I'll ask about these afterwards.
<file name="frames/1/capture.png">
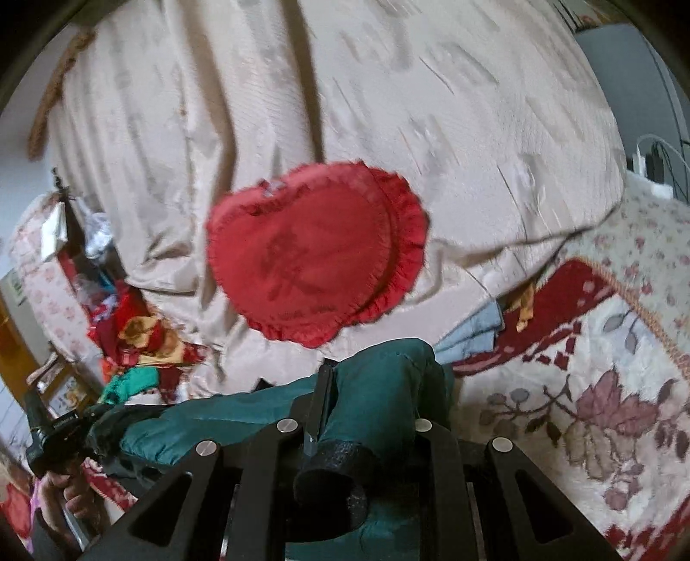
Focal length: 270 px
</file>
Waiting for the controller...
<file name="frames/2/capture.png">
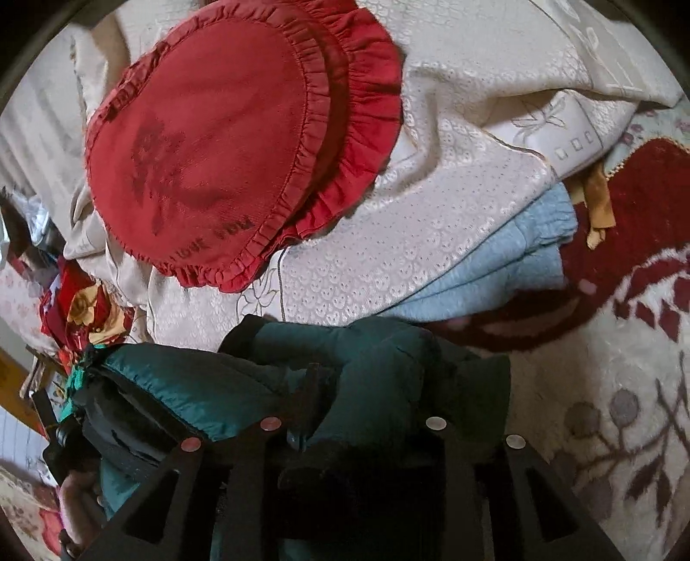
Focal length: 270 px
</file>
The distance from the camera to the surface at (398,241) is 0.208 m.
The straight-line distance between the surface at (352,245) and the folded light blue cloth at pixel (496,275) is 0.125 m.
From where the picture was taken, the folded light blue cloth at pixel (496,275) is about 0.166 m away.
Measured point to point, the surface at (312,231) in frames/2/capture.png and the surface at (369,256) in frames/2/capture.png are 0.075 m apart.
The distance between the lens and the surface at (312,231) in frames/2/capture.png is 0.258 m.
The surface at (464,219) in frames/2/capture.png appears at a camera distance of 0.174 m.
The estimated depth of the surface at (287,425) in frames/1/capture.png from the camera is 0.082 m.
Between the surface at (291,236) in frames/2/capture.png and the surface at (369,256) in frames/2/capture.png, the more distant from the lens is the surface at (291,236) in frames/2/capture.png.
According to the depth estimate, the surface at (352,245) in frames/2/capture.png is 0.234 m from the camera.
